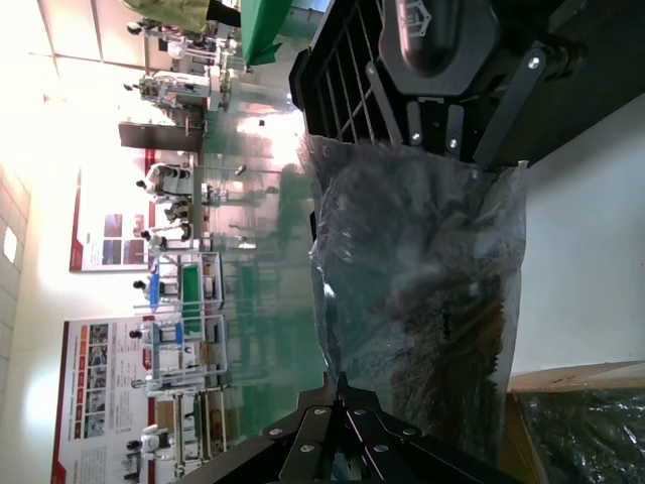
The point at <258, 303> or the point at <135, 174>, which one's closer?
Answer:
point at <258, 303>
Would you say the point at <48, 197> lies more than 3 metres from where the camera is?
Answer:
yes
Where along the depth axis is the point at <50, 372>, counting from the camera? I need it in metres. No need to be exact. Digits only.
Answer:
5.9
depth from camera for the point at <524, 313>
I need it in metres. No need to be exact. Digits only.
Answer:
0.4
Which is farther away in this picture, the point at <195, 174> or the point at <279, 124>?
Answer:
point at <195, 174>
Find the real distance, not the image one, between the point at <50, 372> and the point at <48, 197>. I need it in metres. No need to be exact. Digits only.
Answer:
2.8
